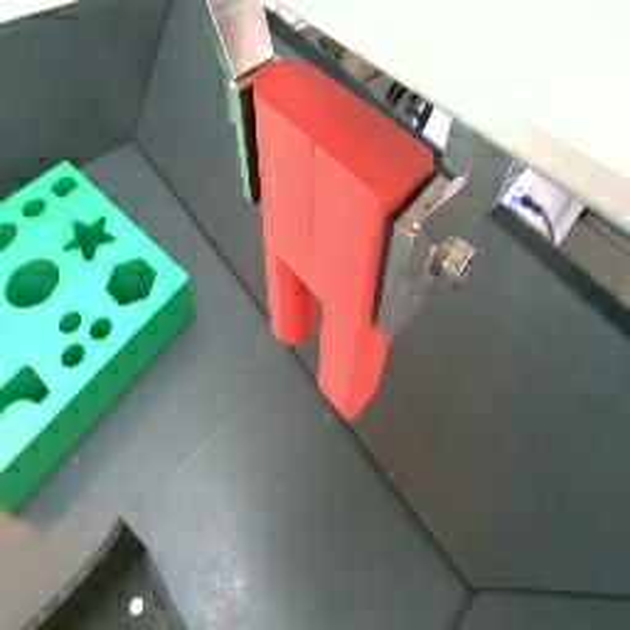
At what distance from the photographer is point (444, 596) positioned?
0.35 m

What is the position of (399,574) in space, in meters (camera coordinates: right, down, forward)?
(0.086, 0.183, 0.358)

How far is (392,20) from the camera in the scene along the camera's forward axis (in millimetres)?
76

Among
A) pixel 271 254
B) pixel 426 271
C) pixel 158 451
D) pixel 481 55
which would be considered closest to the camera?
pixel 481 55

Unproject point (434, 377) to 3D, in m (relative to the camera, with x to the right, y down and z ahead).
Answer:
(0.121, 0.045, 0.367)

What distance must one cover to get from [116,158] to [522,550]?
632 millimetres

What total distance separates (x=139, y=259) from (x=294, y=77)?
358 millimetres

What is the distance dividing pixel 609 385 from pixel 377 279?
282 millimetres

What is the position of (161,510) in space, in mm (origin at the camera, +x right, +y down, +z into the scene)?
(-140, 140, 364)

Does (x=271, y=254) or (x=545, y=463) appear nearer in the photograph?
(x=271, y=254)

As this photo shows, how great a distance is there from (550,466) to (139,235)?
1.487 ft

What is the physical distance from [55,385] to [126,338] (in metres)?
0.07

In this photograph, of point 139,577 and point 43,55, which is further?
point 43,55

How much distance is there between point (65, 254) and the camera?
1.400 ft

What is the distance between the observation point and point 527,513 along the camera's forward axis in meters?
0.33

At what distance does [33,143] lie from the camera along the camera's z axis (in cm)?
51.4

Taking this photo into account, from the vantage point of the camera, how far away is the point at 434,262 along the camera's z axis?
0.11m

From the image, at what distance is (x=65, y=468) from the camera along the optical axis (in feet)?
1.22

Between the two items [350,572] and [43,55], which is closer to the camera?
[350,572]

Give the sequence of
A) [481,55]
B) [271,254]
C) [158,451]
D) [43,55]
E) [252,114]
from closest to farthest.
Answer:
[481,55] < [252,114] < [271,254] < [158,451] < [43,55]

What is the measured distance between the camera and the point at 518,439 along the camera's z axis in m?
0.33

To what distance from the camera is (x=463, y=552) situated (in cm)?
35.3

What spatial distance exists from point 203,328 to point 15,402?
187 millimetres
